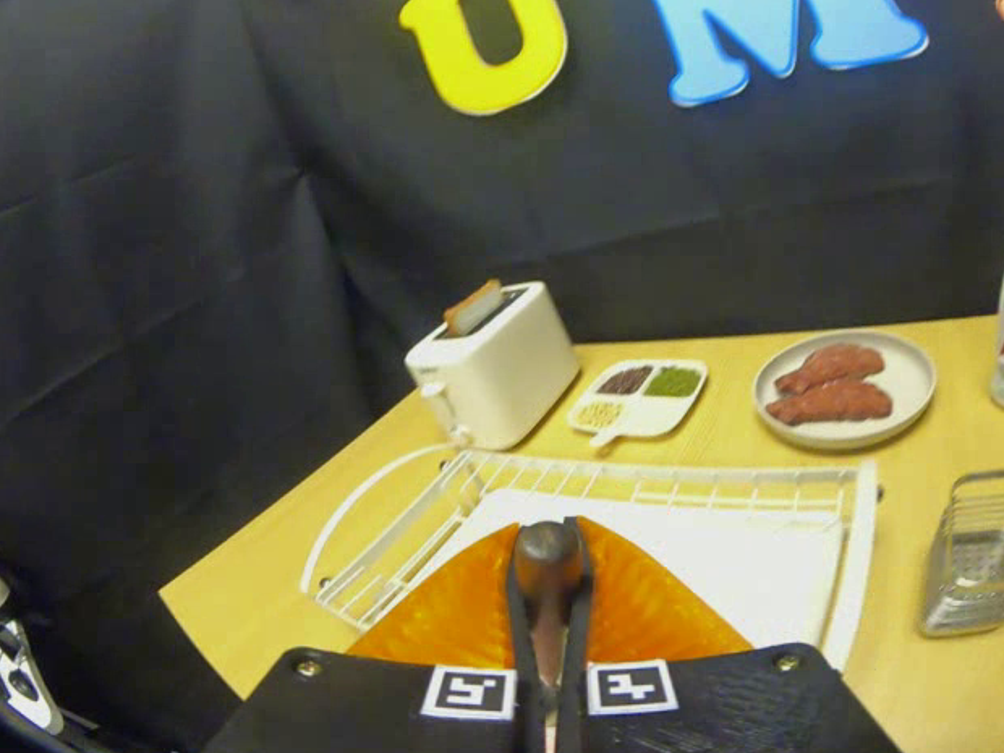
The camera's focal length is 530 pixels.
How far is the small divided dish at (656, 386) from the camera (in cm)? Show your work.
Real size ≈ 17.0 cm
Edge pixels: (569, 412), (701, 386)
Size in pixels = sqrt((701 - 569)^2 + (412 - 386)^2) = 135 px
Distance from the camera = focal length * real size / size in pixels = 530 * 17.0 / 135 = 66.7 cm
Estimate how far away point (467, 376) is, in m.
0.602
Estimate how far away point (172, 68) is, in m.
0.820
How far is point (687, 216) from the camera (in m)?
0.716
